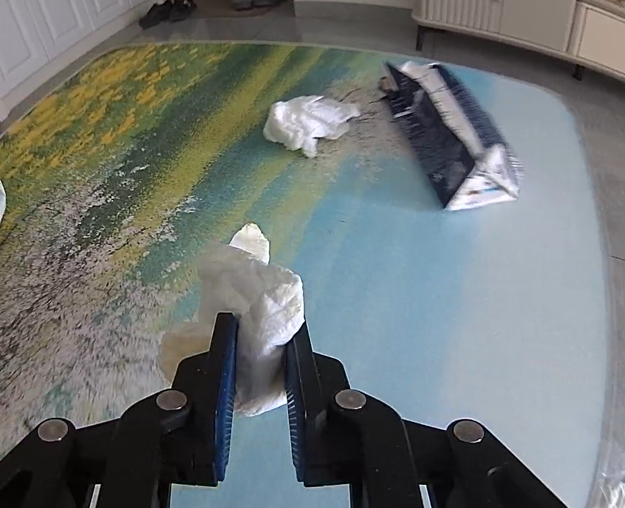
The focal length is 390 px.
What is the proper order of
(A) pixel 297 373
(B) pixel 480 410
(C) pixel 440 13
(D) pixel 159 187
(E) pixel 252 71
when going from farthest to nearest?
(C) pixel 440 13, (E) pixel 252 71, (D) pixel 159 187, (B) pixel 480 410, (A) pixel 297 373

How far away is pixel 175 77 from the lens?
345mm

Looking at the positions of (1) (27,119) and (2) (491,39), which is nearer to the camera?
(1) (27,119)

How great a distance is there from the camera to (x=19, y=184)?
0.868 feet

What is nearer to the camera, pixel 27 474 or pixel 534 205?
pixel 27 474

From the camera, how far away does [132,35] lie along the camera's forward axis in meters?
1.778

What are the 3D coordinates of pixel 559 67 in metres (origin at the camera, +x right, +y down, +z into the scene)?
(1.116, -0.768, 1.285)

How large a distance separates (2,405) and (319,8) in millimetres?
1916

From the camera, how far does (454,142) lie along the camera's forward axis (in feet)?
0.689

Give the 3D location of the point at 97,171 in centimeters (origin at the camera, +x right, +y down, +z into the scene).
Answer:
(-16.7, -6.3, 26.2)

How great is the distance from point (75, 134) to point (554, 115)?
1.442 ft

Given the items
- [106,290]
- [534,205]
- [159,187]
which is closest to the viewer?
[106,290]

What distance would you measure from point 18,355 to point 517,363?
0.863 ft

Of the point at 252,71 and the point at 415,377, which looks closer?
the point at 415,377

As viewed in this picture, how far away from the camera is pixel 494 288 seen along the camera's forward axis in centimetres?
18.4

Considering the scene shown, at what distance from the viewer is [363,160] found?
9.73 inches

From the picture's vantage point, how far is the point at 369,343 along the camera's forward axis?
0.172 meters

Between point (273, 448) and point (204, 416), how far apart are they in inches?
3.51

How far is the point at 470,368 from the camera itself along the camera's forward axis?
16.1cm

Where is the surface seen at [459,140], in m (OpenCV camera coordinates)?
(0.086, -0.063, 0.205)

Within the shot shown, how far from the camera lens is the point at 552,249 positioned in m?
0.195

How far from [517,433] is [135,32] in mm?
2433

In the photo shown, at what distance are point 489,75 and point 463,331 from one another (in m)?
0.264
